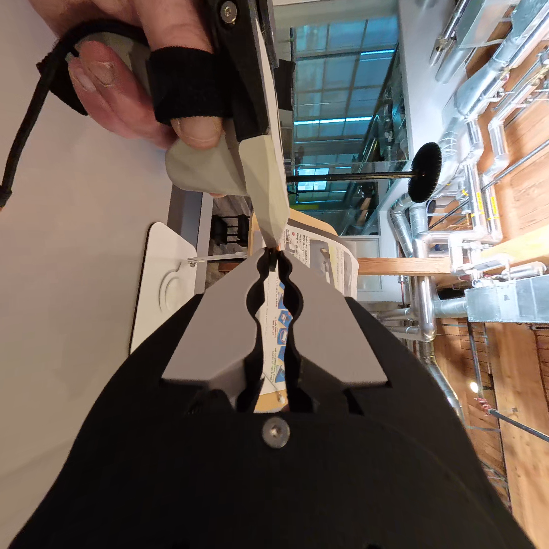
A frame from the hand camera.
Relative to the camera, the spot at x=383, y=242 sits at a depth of 403 centimeters.
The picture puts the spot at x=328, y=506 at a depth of 4 centimeters.
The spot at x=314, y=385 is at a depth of 7 centimeters.
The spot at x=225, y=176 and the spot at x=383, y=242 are 439 centimeters apart.
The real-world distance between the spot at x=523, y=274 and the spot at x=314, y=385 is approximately 272 centimeters.
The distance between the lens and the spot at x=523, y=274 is 188 centimeters.
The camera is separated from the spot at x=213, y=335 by 8 centimeters.
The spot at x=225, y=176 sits 11 centimeters from the camera.
